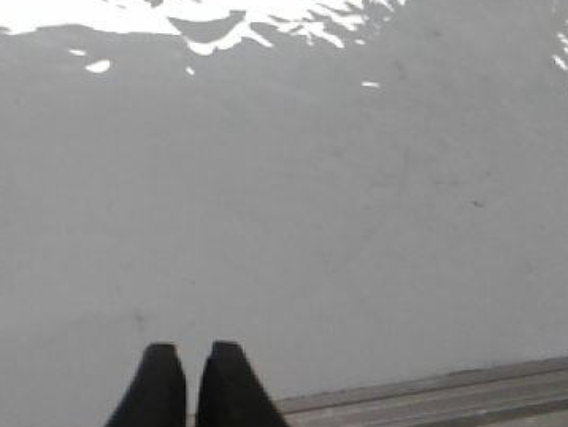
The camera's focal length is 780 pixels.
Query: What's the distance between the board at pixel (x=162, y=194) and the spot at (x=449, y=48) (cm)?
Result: The actual distance between the board at pixel (x=162, y=194) and the spot at (x=449, y=48) is close to 9 cm.
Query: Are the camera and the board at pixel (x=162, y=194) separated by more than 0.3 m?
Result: nope
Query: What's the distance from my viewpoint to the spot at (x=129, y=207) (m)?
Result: The spot at (x=129, y=207) has a depth from the camera of 0.18 m.
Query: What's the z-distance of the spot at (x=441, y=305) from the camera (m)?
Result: The estimated depth of the spot at (x=441, y=305) from the camera is 0.21 m.
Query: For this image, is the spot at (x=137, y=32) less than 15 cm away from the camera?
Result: nope
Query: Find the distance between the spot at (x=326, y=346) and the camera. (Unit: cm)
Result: The distance between the lens and the spot at (x=326, y=346) is 19 cm.
